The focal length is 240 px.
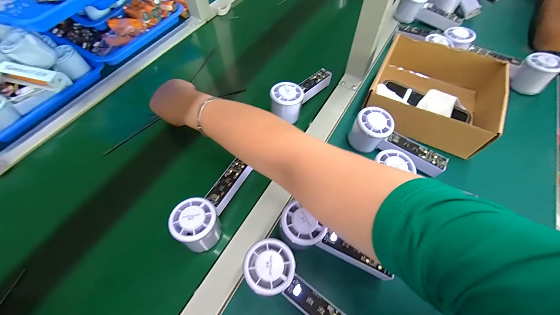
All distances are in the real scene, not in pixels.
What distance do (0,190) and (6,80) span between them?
0.20m

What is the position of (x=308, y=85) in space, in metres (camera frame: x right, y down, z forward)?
(0.055, -0.139, 0.464)

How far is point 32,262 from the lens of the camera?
1.141 ft

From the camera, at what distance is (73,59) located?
0.50m

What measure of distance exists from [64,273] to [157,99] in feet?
1.01

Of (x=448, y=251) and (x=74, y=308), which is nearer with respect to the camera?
(x=448, y=251)

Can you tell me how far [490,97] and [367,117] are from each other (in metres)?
0.28

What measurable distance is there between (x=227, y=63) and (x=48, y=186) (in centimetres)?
53.1

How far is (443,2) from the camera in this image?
23.76 inches

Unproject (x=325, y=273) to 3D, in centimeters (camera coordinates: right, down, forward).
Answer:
(6.2, 15.7, 32.8)

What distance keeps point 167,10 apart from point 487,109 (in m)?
0.75

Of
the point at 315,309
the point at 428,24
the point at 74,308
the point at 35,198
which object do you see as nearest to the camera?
the point at 315,309

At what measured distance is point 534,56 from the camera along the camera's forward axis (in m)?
0.46

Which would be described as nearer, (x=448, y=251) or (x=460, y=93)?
(x=448, y=251)

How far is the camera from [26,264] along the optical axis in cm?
34.2

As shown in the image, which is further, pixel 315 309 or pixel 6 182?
pixel 6 182

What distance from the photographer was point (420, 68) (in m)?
0.52

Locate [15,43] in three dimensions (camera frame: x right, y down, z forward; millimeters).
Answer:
(-477, -205, 435)

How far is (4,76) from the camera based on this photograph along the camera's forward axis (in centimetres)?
43.8

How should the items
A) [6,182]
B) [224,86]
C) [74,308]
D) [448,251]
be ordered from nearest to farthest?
[448,251], [74,308], [6,182], [224,86]

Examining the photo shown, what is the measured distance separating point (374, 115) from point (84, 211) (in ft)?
1.68

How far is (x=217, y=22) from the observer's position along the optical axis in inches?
27.03

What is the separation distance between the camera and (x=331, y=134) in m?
0.44
